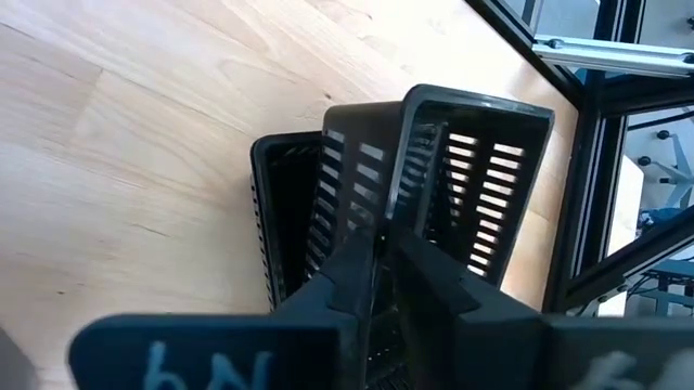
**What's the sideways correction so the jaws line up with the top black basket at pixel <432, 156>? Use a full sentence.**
I need to move sideways to line up with the top black basket at pixel <432, 156>, and the move is 2.9 centimetres to the right.

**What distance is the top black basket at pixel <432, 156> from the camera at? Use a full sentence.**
The top black basket at pixel <432, 156> has a depth from the camera of 16.4 centimetres.

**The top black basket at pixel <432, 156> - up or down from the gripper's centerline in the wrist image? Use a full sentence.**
Going by the hand-eye camera, the hand must shift toward the top black basket at pixel <432, 156> up.

